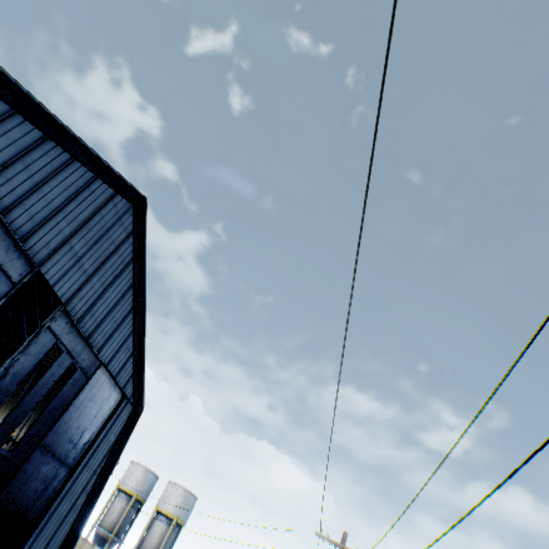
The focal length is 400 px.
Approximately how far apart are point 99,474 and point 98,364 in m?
7.38

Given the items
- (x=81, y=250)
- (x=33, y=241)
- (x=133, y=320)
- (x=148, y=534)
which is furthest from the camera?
(x=148, y=534)

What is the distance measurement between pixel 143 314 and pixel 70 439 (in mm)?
7103

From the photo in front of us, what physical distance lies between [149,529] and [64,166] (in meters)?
44.6

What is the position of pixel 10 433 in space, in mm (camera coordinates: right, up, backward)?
(-10680, -6378, -14995)

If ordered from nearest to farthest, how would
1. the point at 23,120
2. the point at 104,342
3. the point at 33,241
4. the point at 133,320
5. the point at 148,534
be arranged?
the point at 23,120 < the point at 33,241 < the point at 104,342 < the point at 133,320 < the point at 148,534

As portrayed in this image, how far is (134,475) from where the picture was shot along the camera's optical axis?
4708 centimetres

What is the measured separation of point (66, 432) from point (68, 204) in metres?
11.0

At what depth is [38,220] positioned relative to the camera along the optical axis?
14078 millimetres

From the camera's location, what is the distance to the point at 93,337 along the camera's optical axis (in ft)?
60.7

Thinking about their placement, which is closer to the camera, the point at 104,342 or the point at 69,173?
the point at 69,173

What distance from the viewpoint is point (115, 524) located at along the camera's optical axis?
44201 mm

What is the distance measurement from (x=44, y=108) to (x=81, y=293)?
780 cm

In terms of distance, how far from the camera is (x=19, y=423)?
15.3m

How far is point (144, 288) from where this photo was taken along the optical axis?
20.9m

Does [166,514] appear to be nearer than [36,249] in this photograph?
No

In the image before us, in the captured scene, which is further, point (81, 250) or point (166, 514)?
point (166, 514)

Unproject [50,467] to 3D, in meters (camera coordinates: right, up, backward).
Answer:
(-10.70, -9.11, -17.86)

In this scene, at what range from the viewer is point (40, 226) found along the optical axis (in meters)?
14.2

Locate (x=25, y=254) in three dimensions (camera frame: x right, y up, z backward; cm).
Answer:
(-918, 73, -1374)

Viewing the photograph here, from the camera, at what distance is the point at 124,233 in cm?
1884

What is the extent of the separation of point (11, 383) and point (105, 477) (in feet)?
35.1

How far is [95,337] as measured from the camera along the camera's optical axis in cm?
1868
